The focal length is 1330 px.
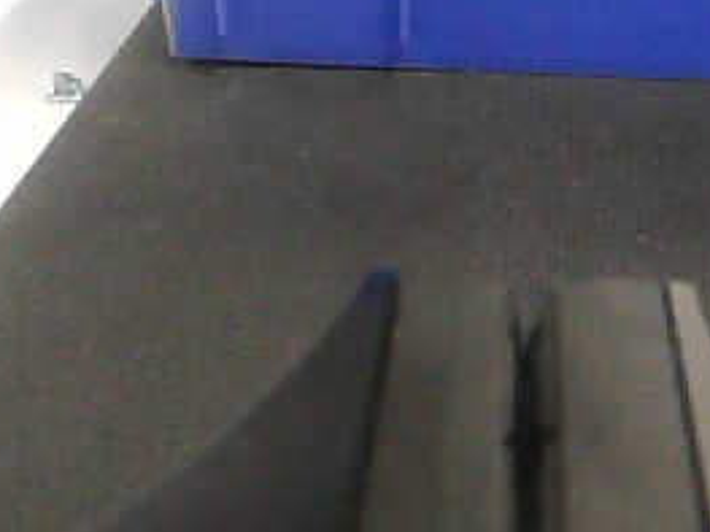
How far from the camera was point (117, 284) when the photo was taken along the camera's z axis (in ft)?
1.250

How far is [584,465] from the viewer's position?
0.295ft

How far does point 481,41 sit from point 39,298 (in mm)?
190

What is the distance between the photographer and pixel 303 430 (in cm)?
9.4

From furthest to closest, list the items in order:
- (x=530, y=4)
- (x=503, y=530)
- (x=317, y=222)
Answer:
(x=530, y=4) > (x=317, y=222) > (x=503, y=530)

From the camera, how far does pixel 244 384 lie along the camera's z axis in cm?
34.1

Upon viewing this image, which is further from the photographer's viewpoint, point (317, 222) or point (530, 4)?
point (530, 4)

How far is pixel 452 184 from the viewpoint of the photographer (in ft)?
1.384

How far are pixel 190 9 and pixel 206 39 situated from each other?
1.3 centimetres

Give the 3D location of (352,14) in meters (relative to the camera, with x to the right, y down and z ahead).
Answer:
(-0.002, -0.091, 0.481)

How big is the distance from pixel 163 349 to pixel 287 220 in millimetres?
69

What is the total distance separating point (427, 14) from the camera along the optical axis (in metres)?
0.478

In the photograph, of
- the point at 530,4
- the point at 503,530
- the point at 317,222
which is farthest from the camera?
the point at 530,4

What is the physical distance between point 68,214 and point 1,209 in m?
0.020

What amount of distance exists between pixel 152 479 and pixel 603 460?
235mm

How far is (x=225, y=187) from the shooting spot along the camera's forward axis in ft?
1.390

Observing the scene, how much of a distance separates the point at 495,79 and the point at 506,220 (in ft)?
0.321

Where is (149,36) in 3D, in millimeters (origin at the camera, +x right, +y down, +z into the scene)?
(-81, -91, 531)

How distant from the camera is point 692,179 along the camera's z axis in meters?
0.422

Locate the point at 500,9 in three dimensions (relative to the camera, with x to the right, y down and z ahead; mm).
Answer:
(52, -92, 473)

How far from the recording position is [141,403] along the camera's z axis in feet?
1.103

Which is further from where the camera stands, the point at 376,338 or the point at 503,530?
the point at 376,338
